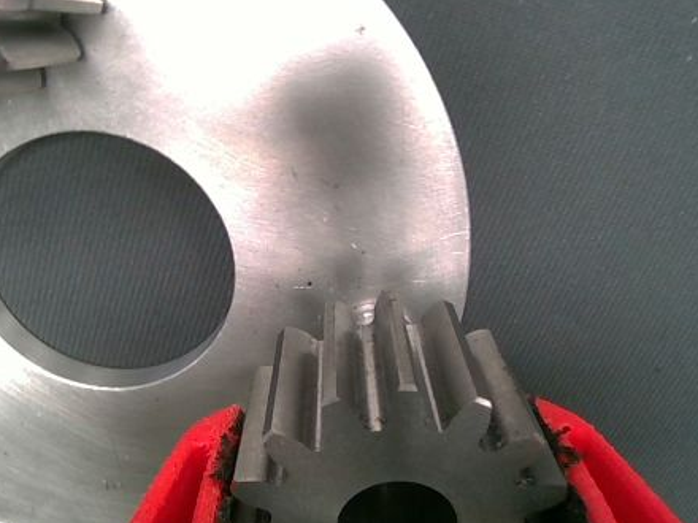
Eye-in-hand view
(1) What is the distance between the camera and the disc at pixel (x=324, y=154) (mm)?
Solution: Approx. 102 mm.
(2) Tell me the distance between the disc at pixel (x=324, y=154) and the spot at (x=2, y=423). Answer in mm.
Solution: Approx. 84 mm.
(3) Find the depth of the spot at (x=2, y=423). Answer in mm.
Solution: Approx. 118 mm.
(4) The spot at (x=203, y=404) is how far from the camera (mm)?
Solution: Approx. 118 mm.
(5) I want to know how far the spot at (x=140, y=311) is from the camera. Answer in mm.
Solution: Approx. 117 mm.
